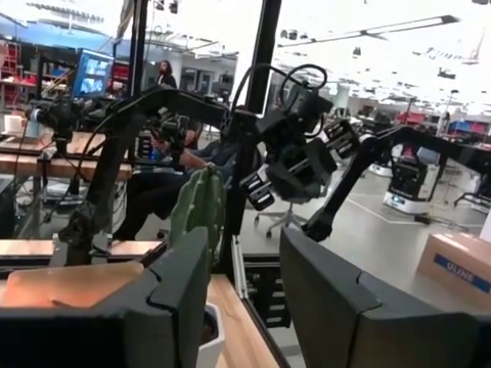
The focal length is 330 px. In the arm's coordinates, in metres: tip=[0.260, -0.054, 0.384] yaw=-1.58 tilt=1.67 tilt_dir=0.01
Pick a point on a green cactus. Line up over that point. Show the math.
Green cactus: at (199, 210)
Going straight down, the gripper lands: below the image
Offset right in the image ≈ -0.024 m
Offset up in the image ≈ 0.284 m
Image right, in the arm's axes = (cos(yaw), sin(yaw)) = (cos(-1.58), sin(-1.58)) = (-0.009, -1.000)
Image up, in the arm's axes = (-sin(yaw), cos(yaw)) = (1.000, -0.009)
Move = offset right × image right + offset up × image up = -0.024 × (-0.009, -1.000) + 0.284 × (1.000, -0.009) = (0.284, 0.021) m
Goal = tip + move = (0.260, -0.054) + (0.284, 0.021) = (0.544, -0.033) m
Length of the move = √(0.284² + 0.021²) = 0.285 m
Lined up to begin with (within 0.02 m)? 0.285 ≥ 0.02, so no
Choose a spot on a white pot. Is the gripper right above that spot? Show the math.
White pot: at (211, 349)
Going straight down, the gripper lands: below the image
Offset right in the image ≈ 0.015 m
Offset up in the image ≈ 0.259 m
Image right, in the arm's axes = (cos(yaw), sin(yaw)) = (cos(-1.58), sin(-1.58)) = (-0.009, -1.000)
Image up, in the arm's axes = (-sin(yaw), cos(yaw)) = (1.000, -0.009)
Move = offset right × image right + offset up × image up = 0.015 × (-0.009, -1.000) + 0.259 × (1.000, -0.009) = (0.259, -0.017) m
Goal = tip + move = (0.260, -0.054) + (0.259, -0.017) = (0.519, -0.071) m
Length of the move = √(0.259² + (-0.017)²) = 0.260 m
Lined up (within 0.02 m)? 0.260 ≥ 0.02, so no
